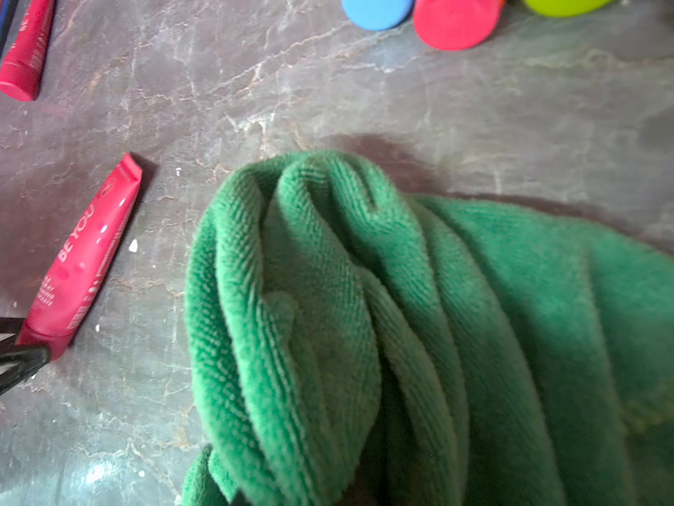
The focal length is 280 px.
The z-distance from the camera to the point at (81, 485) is 17.4 cm.
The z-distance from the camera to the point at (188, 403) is 14.7 cm.
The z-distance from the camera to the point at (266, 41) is 15.5 cm.
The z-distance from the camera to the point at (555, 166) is 10.0 cm.
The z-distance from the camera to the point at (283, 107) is 14.5 cm.
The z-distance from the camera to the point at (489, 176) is 10.6 cm.
